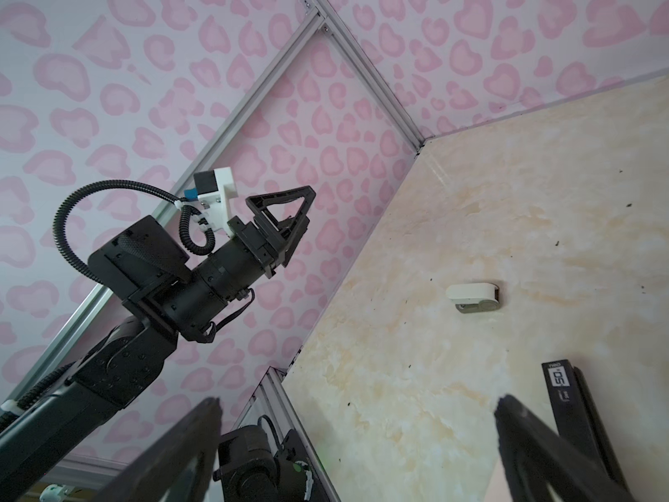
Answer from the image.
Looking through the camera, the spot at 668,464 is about 19.7 cm away.
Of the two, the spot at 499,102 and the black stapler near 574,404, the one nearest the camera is the black stapler near 574,404.
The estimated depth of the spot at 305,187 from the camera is 34.9 cm.
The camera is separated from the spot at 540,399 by 27.9 cm.
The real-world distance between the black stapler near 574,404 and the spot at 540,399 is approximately 5.8 cm.
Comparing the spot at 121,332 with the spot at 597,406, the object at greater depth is the spot at 121,332.
